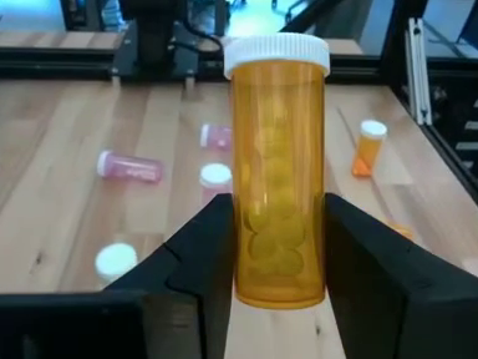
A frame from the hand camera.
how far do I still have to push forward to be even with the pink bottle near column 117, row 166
About 28.7 cm
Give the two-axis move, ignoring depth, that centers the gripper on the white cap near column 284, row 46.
Right: 0.1 cm / up: 4.5 cm
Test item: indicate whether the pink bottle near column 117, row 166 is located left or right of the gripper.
Left
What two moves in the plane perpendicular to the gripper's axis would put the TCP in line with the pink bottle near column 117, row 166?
Left: 13.5 cm / down: 10.9 cm
